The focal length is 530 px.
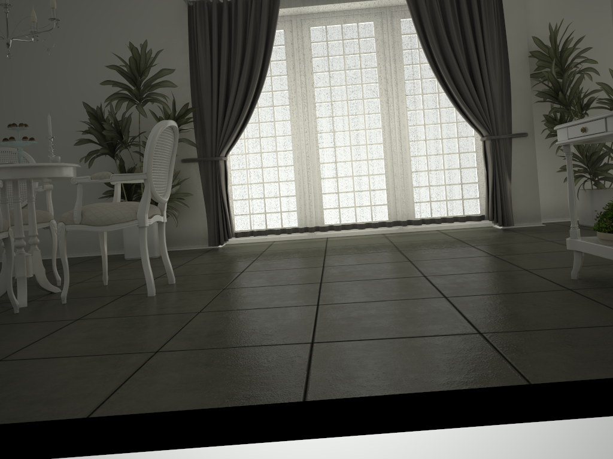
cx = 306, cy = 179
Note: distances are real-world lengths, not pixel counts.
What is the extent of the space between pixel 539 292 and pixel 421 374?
120 centimetres

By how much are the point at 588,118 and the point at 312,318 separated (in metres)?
1.54

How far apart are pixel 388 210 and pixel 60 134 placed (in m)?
3.64

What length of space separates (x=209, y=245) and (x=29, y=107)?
99.7 inches

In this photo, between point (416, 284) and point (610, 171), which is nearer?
point (416, 284)

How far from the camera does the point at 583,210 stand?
203 inches

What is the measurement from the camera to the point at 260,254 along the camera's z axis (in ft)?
15.5

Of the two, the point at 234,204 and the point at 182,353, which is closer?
the point at 182,353

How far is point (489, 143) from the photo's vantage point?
5.22 metres

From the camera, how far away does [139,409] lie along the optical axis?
145 centimetres

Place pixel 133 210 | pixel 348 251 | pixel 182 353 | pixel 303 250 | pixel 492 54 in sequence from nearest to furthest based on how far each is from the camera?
1. pixel 182 353
2. pixel 133 210
3. pixel 348 251
4. pixel 303 250
5. pixel 492 54

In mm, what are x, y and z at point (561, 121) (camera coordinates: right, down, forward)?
(2547, -587, 5284)

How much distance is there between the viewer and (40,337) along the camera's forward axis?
2.32 metres

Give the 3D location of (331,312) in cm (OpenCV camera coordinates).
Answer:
(11, 60, 240)

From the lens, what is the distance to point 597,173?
4926mm

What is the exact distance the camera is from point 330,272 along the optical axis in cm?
349

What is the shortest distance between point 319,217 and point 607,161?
9.57 feet

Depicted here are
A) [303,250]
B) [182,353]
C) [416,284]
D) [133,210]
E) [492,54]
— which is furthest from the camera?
[492,54]

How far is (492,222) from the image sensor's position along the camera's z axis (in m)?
5.31

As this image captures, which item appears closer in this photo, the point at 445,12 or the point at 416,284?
the point at 416,284

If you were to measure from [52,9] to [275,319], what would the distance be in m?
2.47

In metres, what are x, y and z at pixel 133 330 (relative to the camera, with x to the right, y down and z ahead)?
(-0.77, 0.67, 2.34)

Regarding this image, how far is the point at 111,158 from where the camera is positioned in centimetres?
574
